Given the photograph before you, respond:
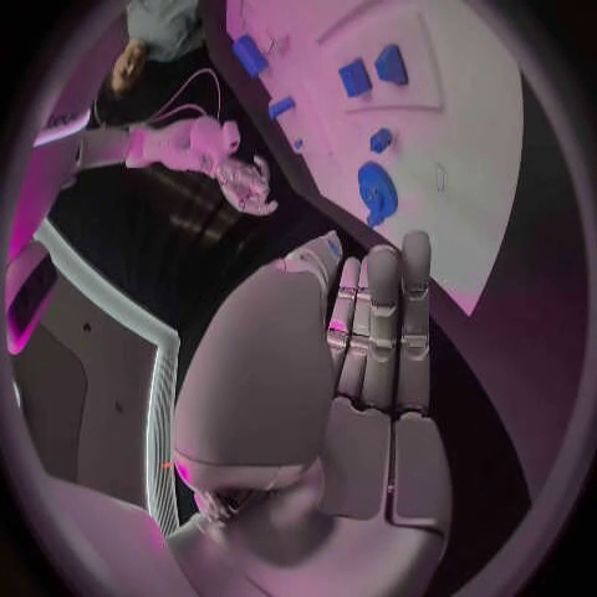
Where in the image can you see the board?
[485,151]

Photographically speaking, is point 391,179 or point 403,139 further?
point 391,179

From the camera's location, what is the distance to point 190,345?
119.8cm

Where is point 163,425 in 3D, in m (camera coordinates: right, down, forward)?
(-1.057, 0.782, 0.904)

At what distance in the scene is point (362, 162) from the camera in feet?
0.583

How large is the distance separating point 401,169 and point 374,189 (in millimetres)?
39

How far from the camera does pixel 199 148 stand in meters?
0.274

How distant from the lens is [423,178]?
0.367 feet

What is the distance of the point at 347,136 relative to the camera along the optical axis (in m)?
0.166

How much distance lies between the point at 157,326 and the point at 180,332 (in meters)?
0.269

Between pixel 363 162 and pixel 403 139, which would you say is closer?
pixel 403 139

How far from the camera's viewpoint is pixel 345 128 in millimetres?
159

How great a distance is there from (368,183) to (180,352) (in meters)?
1.677

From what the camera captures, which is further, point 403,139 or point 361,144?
point 361,144

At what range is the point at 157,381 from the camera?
3.477 ft

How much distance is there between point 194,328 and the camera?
1.241 m

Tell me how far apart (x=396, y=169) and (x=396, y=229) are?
0.257 ft

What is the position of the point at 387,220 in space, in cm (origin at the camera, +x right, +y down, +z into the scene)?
(11.9, -8.7, 20.7)
